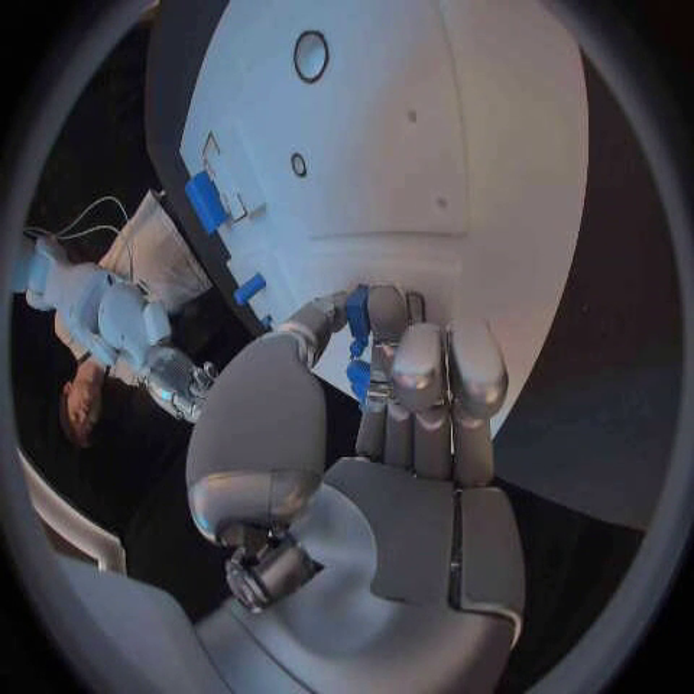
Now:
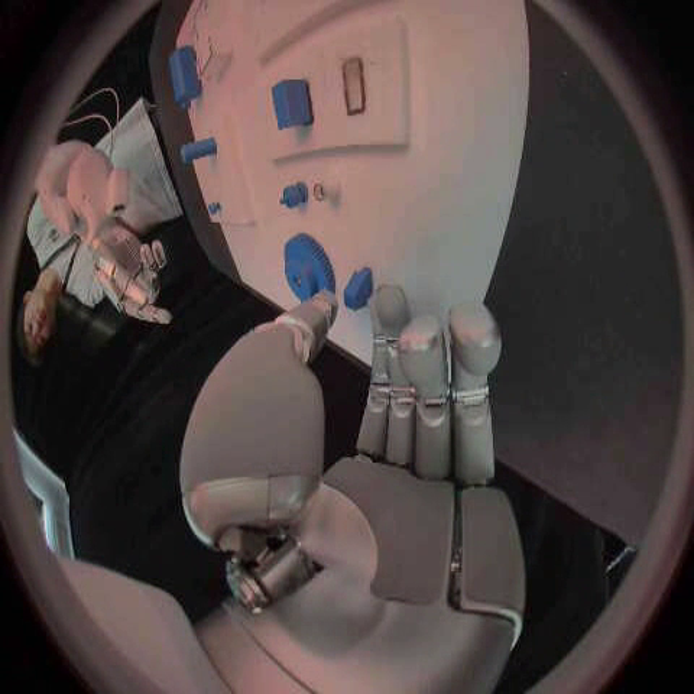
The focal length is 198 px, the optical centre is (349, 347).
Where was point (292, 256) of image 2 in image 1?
[358, 379]
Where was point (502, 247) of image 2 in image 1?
[519, 397]
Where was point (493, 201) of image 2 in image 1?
[515, 380]
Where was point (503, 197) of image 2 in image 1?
[522, 379]
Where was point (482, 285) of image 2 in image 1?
[505, 411]
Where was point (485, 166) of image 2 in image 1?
[511, 365]
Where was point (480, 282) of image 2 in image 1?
[504, 410]
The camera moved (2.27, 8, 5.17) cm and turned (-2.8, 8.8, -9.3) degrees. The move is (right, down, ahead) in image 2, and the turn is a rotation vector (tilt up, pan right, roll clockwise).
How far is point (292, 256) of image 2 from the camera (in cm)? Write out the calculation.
Same point in image 1: (358, 379)
Lens distortion: too large to triangulate
Depth ≈ 16.3 cm
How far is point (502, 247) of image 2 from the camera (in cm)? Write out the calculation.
Same point in image 1: (519, 397)
Lens distortion: too large to triangulate
Depth ≈ 7.5 cm
